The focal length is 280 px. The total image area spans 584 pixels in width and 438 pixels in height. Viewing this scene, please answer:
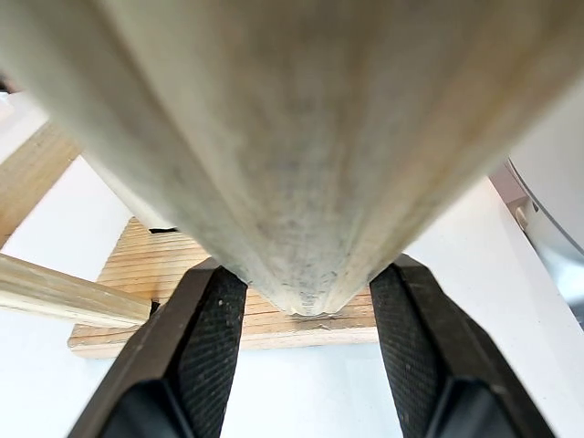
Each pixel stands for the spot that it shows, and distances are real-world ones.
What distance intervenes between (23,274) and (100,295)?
0.131 ft

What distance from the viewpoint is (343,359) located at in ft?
0.662

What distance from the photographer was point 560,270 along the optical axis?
0.215 metres

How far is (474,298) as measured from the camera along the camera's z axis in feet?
0.707

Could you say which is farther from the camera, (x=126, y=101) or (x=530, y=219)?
(x=530, y=219)

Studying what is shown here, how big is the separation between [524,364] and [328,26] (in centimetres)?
23.7

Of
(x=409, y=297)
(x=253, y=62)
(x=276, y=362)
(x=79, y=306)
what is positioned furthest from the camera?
(x=276, y=362)

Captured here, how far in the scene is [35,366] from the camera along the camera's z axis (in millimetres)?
240

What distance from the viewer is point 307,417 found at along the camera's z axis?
183 millimetres

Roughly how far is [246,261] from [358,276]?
31 millimetres

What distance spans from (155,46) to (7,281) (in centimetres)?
14.7

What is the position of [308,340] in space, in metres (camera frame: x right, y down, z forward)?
(0.007, 0.076, 0.203)

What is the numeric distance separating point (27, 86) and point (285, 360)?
20.9 centimetres

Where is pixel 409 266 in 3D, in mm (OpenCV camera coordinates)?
(30, 8, 75)

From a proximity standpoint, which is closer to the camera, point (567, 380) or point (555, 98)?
point (555, 98)

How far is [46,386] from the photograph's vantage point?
0.227 meters

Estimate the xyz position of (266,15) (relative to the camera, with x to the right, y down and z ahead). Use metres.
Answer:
(-0.003, -0.023, 0.029)

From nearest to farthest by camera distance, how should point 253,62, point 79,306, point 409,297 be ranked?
point 253,62 < point 409,297 < point 79,306

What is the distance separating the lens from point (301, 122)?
0.037m

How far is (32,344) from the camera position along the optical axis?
25.5 cm

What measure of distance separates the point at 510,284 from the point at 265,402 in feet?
0.679

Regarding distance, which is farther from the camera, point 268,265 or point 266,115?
point 268,265

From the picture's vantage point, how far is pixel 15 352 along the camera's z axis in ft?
0.824
